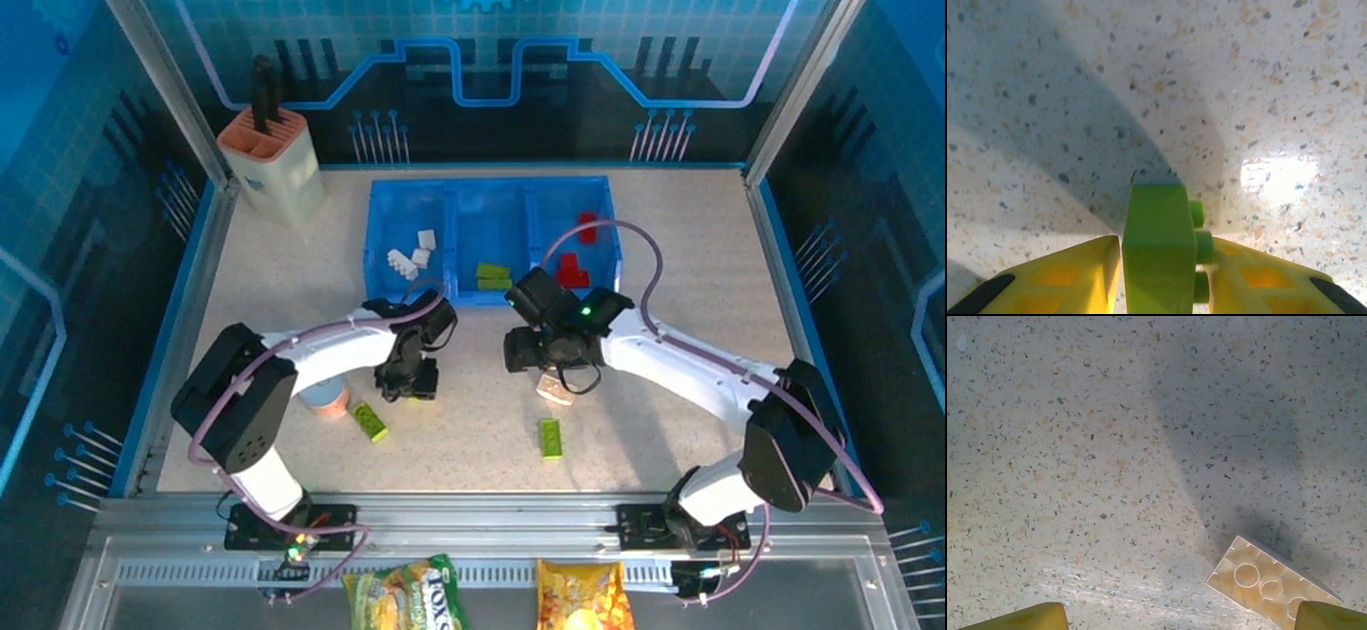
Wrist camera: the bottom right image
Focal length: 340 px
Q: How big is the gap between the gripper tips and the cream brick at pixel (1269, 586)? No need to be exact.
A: 0.10 meters, roughly.
